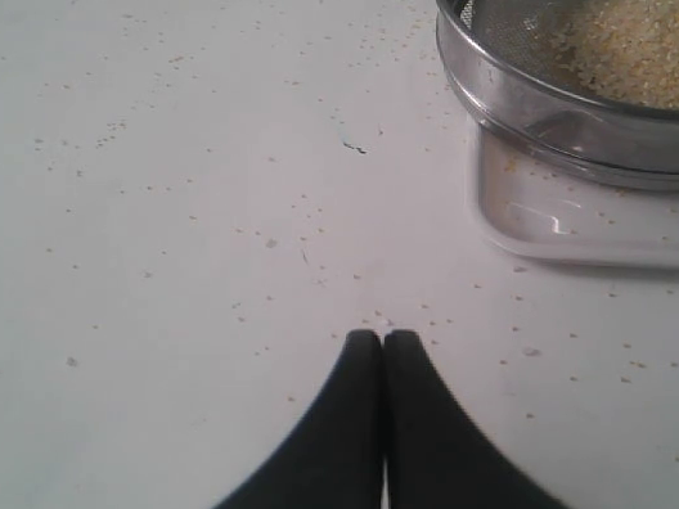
If this image were displayed mirrored, would the grains at pixel x=664, y=50 show up on the left or right half? -> Left.
If this image is rotated 90 degrees counterclockwise, would the grains at pixel x=664, y=50 end up above or below the gripper? -> Above.
If this image were rotated 180 degrees, which side of the gripper would the sieve at pixel x=567, y=121 be on, right or left? -> Left.
